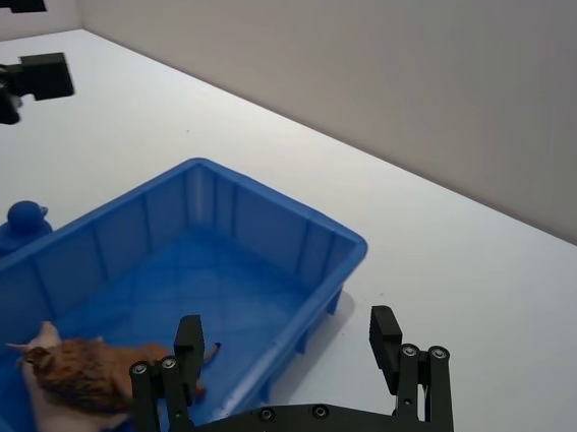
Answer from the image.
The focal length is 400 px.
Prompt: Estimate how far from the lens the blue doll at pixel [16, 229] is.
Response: The camera is 32.1cm from the blue doll at pixel [16, 229].

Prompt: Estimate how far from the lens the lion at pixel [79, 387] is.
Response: The camera is 20.3cm from the lion at pixel [79, 387].

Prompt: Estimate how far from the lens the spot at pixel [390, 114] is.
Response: The camera is 53.0cm from the spot at pixel [390, 114].

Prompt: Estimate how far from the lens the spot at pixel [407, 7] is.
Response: The camera is 45.9cm from the spot at pixel [407, 7].

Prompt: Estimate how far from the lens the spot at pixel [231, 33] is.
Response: The camera is 61.9cm from the spot at pixel [231, 33].

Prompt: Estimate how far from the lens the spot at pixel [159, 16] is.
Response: The camera is 69.6cm from the spot at pixel [159, 16].

